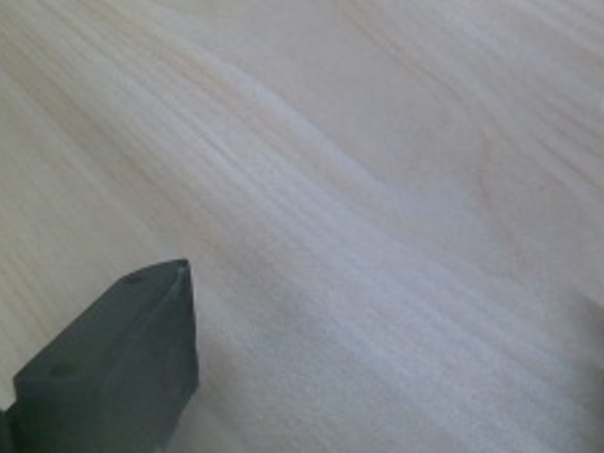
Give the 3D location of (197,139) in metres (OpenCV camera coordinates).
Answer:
(-0.024, -0.020, 0.137)

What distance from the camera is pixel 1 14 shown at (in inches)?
6.64

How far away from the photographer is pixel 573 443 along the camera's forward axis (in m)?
0.093

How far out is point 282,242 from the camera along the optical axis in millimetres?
120

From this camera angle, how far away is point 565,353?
0.100 m

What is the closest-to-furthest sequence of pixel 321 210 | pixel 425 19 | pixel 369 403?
1. pixel 369 403
2. pixel 321 210
3. pixel 425 19

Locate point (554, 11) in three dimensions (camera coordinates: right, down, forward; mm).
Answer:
(63, -53, 140)

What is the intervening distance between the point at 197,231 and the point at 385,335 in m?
0.046

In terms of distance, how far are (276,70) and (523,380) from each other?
0.301 ft

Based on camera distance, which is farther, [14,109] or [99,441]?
[14,109]

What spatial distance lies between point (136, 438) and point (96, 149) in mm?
86

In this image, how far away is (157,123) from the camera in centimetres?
14.1

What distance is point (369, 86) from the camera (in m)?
0.137

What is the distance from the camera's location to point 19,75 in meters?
0.156

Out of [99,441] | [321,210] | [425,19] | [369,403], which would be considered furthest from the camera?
[425,19]

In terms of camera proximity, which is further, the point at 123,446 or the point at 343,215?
the point at 343,215

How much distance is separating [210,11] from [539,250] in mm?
105

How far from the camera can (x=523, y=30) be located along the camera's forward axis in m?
0.139

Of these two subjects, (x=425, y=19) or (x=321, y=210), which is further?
(x=425, y=19)

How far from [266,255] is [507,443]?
0.058m

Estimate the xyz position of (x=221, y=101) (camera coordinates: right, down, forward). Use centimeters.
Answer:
(-1.9, -3.0, 14.2)

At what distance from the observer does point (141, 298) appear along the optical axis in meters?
0.081
